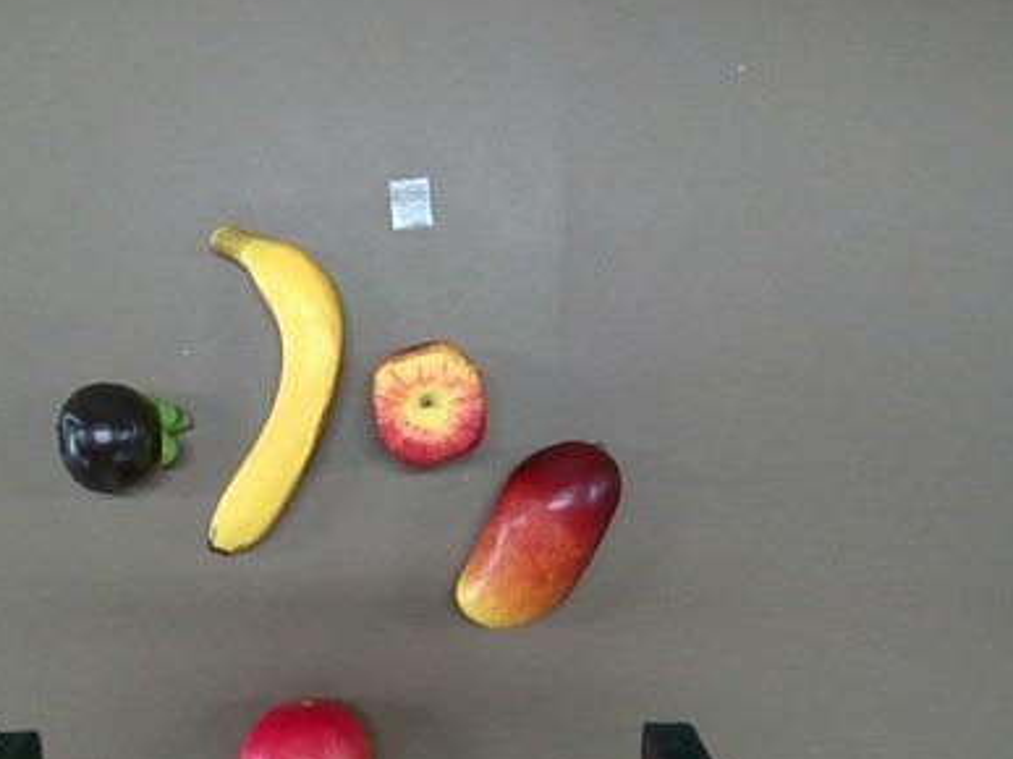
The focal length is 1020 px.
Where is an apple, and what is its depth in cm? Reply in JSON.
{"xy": [425, 388], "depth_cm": 55.3}
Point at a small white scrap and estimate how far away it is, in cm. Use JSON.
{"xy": [409, 197], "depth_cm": 60.9}
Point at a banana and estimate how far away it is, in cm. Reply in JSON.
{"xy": [291, 283], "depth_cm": 58.3}
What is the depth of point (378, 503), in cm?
61.2
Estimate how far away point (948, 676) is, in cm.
61.3
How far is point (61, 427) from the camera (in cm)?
56.2
